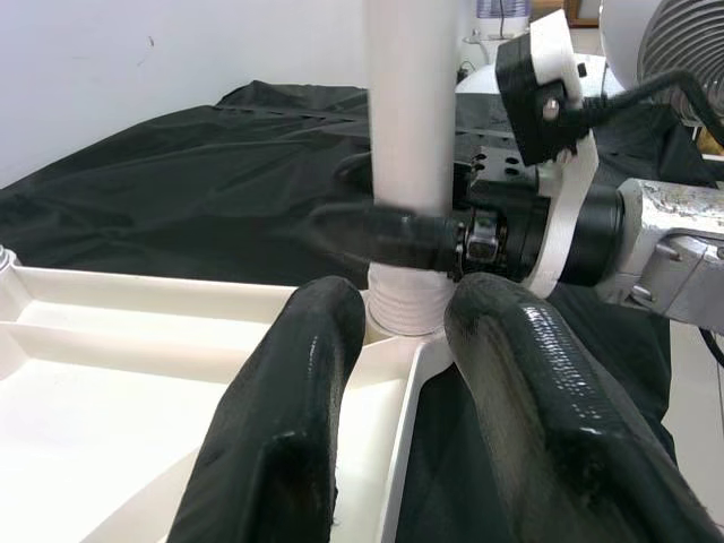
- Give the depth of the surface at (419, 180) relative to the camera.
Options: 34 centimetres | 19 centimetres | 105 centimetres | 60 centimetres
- 19 centimetres
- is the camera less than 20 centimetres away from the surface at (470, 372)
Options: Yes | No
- Yes
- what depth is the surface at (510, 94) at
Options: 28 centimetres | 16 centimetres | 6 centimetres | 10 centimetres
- 16 centimetres
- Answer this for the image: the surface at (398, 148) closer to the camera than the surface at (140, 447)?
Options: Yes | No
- Yes
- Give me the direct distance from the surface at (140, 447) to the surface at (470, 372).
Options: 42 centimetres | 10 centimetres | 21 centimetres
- 21 centimetres
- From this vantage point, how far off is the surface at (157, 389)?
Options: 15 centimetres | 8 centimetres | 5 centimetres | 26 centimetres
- 26 centimetres
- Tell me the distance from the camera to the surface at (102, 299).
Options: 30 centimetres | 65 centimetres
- 30 centimetres
